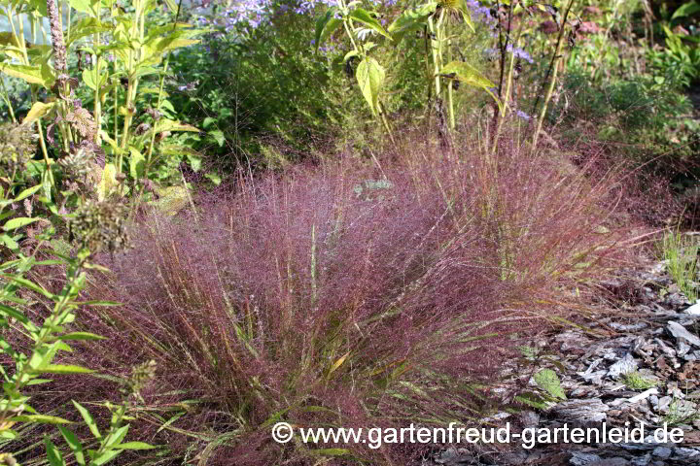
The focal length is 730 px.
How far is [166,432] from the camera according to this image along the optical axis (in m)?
2.03

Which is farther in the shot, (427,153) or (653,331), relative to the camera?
(427,153)

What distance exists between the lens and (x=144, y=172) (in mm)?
3061

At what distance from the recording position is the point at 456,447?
2.14 m

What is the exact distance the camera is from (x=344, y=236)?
2.44 metres

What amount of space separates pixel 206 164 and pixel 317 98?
81 centimetres

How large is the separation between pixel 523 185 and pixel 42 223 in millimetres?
1838

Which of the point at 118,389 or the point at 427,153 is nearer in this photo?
the point at 118,389

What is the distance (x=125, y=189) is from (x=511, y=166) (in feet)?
5.09

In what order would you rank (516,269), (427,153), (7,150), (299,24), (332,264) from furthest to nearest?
1. (299,24)
2. (427,153)
3. (516,269)
4. (332,264)
5. (7,150)

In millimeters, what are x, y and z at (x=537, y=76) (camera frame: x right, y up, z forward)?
(1393, 1169, 5445)

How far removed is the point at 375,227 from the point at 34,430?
1219 mm

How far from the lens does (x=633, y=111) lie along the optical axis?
4754 mm

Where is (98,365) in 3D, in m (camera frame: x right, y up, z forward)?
(-0.71, -0.37, 2.07)

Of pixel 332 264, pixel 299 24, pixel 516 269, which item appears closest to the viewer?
pixel 332 264

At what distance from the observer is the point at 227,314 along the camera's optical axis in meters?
2.09

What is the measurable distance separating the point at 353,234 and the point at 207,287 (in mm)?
530

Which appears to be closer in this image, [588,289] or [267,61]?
[588,289]

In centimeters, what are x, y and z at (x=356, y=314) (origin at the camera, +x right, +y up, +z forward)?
(2, -25, 221)

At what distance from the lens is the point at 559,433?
7.17 feet

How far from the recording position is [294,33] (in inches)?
162

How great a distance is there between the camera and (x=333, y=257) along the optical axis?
2295mm

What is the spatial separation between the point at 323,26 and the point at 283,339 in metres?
1.72
